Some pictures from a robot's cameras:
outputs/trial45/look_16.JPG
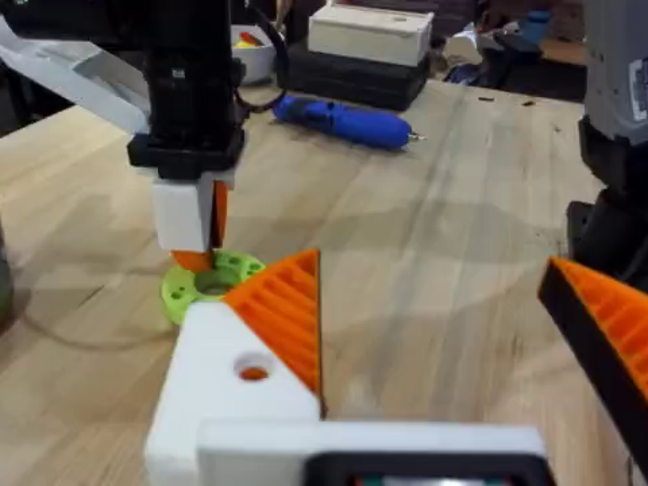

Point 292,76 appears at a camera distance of 82.7 cm.
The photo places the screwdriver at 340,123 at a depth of 67.0 cm.
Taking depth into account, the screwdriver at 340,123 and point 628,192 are 36.8 cm apart.
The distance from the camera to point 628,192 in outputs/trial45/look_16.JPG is 40.6 cm.
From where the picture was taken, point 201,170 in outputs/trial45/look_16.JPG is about 31.9 cm away.
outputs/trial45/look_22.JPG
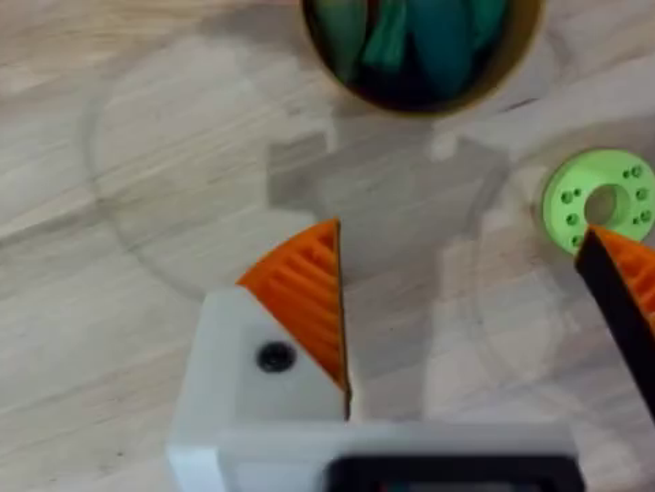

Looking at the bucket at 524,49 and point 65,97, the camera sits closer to the bucket at 524,49.
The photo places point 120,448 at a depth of 42.8 cm.
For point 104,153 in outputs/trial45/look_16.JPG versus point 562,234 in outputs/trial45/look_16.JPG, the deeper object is point 104,153 in outputs/trial45/look_16.JPG.
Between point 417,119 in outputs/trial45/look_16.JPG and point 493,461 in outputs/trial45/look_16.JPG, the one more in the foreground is point 493,461 in outputs/trial45/look_16.JPG.
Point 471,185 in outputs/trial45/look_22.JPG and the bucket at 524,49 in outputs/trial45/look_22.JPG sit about 12.6 cm from each other.
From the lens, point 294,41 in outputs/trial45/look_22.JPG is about 39.0 cm away.
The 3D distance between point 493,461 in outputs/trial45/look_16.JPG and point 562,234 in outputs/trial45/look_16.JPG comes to 47.4 cm.
